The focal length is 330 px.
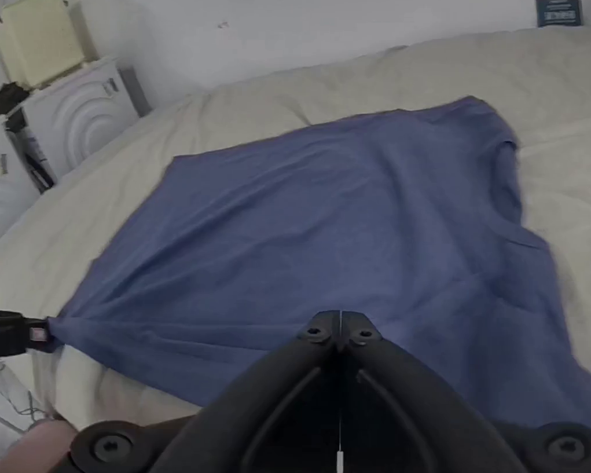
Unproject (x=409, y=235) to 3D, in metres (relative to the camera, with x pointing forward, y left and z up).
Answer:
(0.324, -0.116, -0.001)

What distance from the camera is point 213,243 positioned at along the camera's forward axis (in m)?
0.43

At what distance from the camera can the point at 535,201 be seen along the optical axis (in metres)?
0.28

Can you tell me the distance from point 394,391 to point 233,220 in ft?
1.31

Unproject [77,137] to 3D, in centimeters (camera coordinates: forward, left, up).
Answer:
(117.7, 94.6, 36.6)

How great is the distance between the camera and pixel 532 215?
271mm

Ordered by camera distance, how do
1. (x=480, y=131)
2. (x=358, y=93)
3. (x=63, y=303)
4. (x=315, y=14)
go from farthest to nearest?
1. (x=315, y=14)
2. (x=358, y=93)
3. (x=63, y=303)
4. (x=480, y=131)

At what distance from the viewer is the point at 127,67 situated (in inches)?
57.30

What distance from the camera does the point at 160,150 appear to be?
81.0 centimetres

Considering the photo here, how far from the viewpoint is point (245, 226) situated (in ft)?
1.42

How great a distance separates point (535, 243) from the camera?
9.23 inches

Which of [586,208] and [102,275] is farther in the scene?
[102,275]

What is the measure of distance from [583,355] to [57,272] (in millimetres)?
731

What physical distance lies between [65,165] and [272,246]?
122.0 cm

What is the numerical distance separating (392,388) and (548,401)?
0.16 m

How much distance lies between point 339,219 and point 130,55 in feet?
5.34

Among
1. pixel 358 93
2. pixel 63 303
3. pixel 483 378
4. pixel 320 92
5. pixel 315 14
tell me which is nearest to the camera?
pixel 483 378

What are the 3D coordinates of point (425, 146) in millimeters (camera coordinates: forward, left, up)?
(417, -179, 121)

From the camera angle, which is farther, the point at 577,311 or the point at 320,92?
the point at 320,92

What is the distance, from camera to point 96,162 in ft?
3.26

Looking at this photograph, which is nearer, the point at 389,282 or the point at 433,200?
the point at 389,282

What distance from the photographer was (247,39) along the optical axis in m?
1.15

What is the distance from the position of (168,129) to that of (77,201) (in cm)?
36.4
